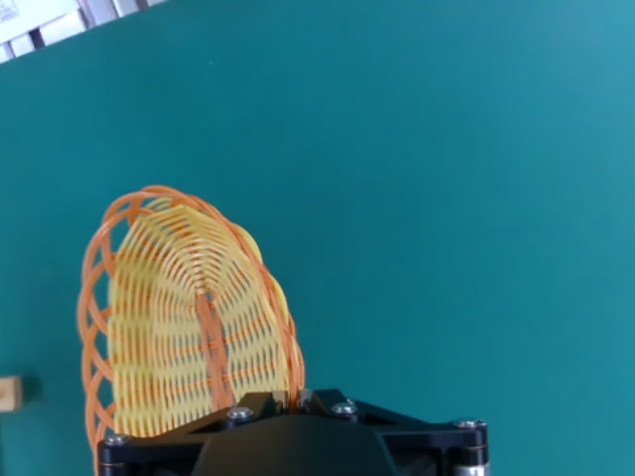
- I'd like the distance from the camera to the dish at 188,329. Measure in inches.
- 10.5 inches
- Distance of the dish at 188,329 relative to point 565,306 in inches?
- 13.2 inches
- What distance separates point 504,388 from point 441,151 in inches?
- 7.6 inches
- In this picture, how far from the camera is point 66,136 in inches?
- 17.3 inches
- Q: distance between point 90,142 and point 66,136 in inches?
- 0.7 inches
- How far is point 69,229 to point 519,192 in inches?
- 13.6 inches
